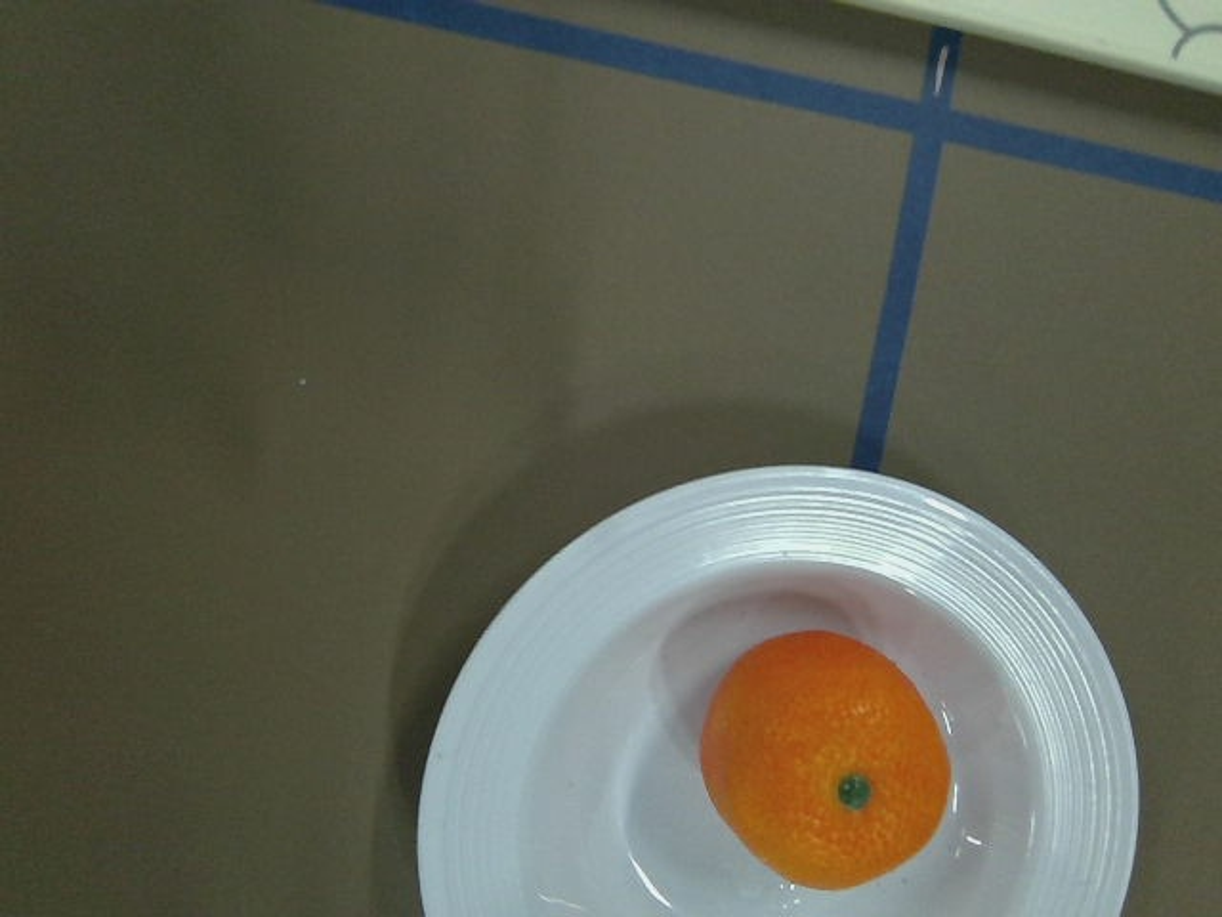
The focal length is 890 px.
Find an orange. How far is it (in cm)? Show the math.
Pixel: (825, 763)
Endpoints: (726, 823), (920, 693)
Apparent size = √((920 - 726)² + (823 - 693)²) = 234 px
Actual size ≈ 6.6 cm
Depth = focal length · actual size / apparent size = 890 · 6.6 / 234 = 25.1 cm
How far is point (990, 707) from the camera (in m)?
0.28
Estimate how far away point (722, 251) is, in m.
0.28
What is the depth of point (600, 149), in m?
0.28
